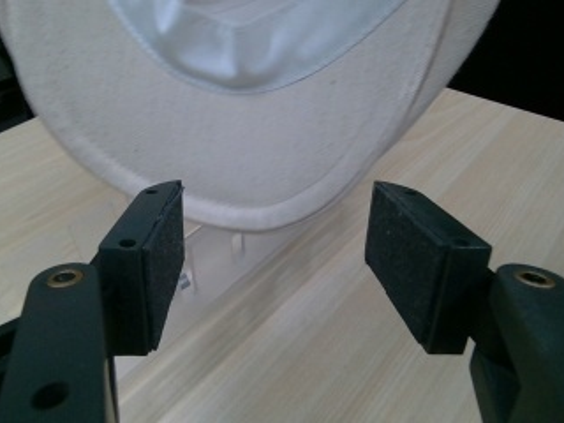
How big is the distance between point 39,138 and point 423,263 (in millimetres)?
438

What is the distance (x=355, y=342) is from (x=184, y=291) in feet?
0.349

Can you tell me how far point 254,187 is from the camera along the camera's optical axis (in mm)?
183

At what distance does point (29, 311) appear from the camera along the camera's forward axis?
6.0 cm

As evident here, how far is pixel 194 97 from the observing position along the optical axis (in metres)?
0.183

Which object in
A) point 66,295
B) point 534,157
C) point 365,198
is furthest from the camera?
point 534,157

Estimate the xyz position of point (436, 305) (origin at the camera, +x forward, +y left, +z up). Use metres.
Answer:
(0.081, -0.031, -0.019)

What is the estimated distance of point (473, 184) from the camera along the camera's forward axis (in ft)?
1.090

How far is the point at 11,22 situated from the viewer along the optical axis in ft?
0.498

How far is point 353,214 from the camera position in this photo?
0.310m

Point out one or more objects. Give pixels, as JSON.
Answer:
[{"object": "small clear plastic stand", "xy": [217, 259]}]

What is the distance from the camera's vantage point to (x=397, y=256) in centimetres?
9.5

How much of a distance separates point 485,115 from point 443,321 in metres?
0.388

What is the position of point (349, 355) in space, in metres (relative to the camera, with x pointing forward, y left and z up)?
(0.227, -0.039, -0.084)

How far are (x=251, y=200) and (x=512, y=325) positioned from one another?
0.132m

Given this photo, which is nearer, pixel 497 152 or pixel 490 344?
pixel 490 344

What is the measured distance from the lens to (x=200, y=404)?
0.206 metres

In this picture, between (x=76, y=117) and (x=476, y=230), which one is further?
(x=476, y=230)
